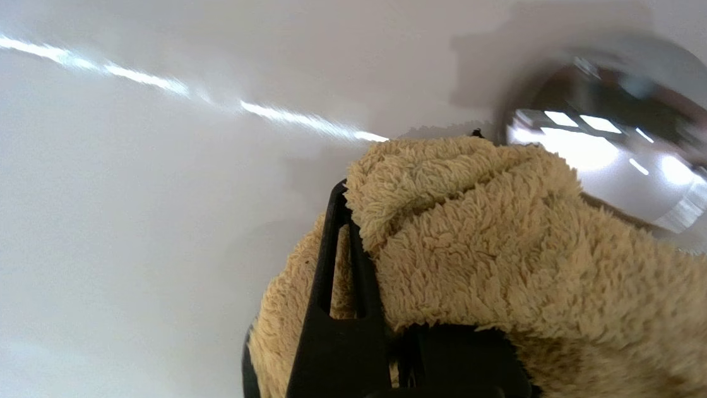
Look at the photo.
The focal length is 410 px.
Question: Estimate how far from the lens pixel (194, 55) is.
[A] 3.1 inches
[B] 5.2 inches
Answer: [B] 5.2 inches

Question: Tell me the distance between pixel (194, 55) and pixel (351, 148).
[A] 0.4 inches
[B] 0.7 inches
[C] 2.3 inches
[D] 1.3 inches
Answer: [C] 2.3 inches

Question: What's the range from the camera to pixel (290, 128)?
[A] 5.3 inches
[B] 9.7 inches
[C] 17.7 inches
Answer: [A] 5.3 inches

